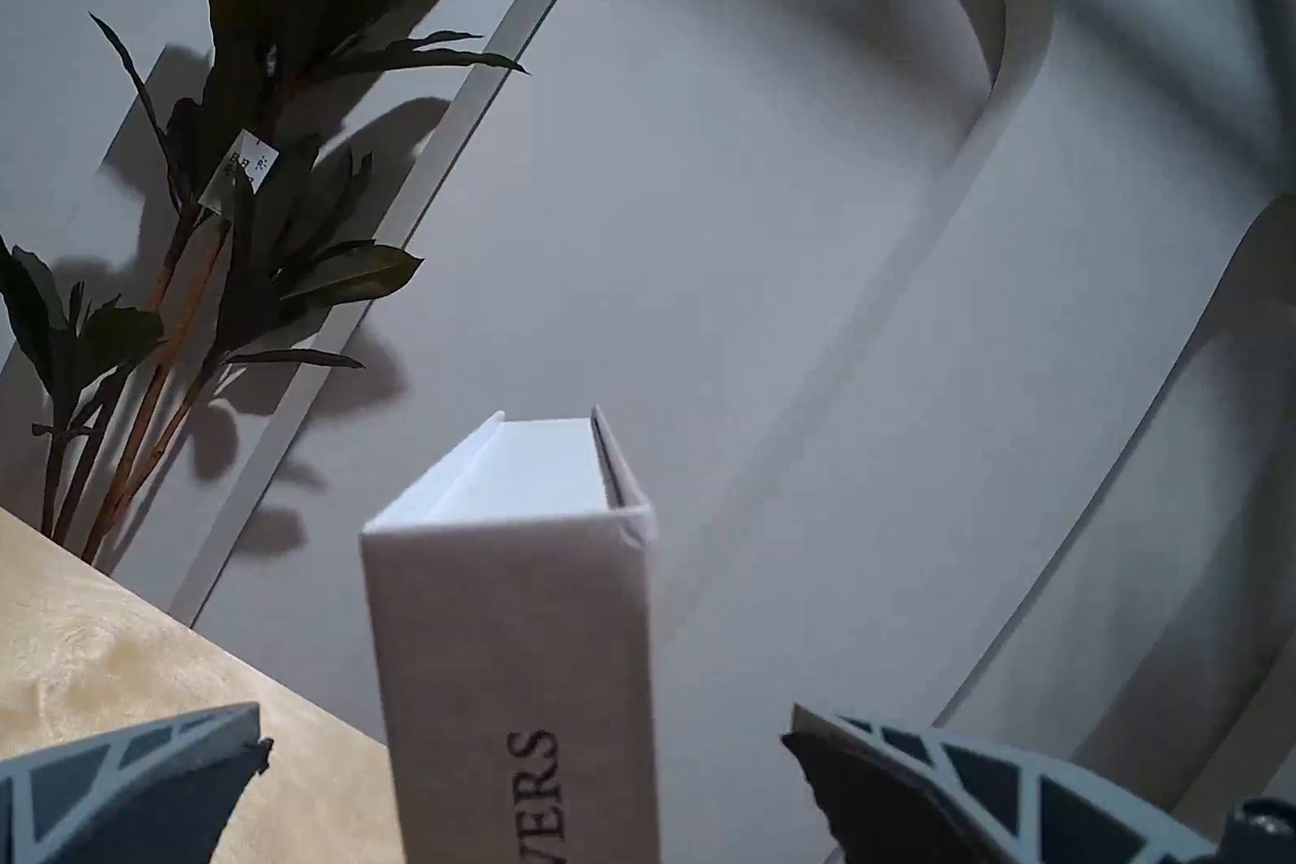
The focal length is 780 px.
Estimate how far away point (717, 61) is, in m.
1.399
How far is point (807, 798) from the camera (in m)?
1.417
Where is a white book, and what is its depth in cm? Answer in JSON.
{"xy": [511, 563], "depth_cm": 8.0}
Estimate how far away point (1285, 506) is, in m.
1.484
